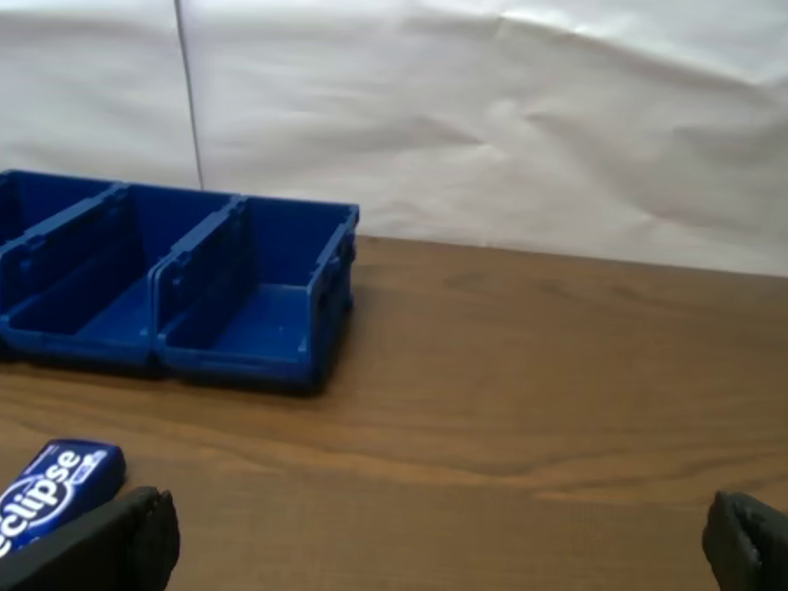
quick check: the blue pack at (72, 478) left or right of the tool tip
left
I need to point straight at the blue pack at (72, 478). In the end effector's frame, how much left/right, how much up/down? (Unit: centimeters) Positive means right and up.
(-18.3, -12.3)
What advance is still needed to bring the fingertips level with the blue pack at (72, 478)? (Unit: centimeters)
12.7
